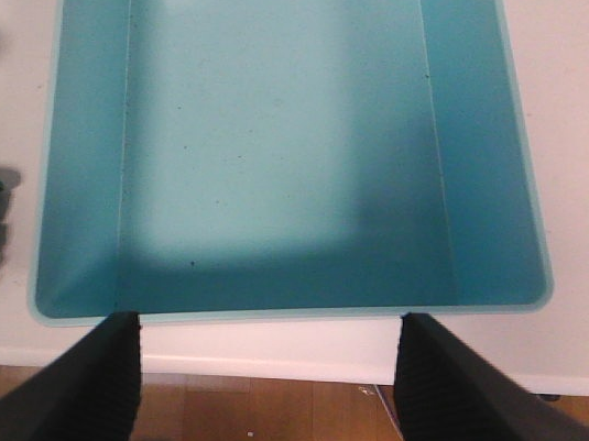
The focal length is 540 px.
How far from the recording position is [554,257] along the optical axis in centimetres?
36.0

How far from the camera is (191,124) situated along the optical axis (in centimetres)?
37.0

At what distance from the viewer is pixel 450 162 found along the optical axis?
1.158 ft

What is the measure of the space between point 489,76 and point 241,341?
20.9 centimetres

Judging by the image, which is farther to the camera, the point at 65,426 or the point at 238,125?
the point at 238,125

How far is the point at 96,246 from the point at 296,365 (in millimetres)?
140

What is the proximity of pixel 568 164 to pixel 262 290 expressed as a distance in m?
0.225

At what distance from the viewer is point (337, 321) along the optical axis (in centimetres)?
34.2

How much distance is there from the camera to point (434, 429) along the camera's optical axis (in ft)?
0.313

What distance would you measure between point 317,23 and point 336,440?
2.641 ft

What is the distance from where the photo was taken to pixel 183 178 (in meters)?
0.359

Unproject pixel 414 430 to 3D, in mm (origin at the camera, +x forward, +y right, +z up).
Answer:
(105, 23, -40)

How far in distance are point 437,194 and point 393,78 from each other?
89 millimetres

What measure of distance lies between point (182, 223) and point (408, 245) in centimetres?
14.7

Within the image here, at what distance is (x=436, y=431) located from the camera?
0.311 ft

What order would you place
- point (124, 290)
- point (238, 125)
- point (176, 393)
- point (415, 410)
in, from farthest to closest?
point (176, 393) → point (238, 125) → point (124, 290) → point (415, 410)

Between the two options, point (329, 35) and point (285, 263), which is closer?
point (285, 263)

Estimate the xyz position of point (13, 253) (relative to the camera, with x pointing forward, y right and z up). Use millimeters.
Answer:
(343, -181, -21)

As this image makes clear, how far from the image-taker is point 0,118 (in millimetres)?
369

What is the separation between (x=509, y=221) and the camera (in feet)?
0.920

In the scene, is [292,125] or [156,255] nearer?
[156,255]

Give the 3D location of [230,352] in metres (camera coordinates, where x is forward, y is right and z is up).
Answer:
(0.335, -0.040, -0.082)

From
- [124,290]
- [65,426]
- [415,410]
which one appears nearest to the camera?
[65,426]
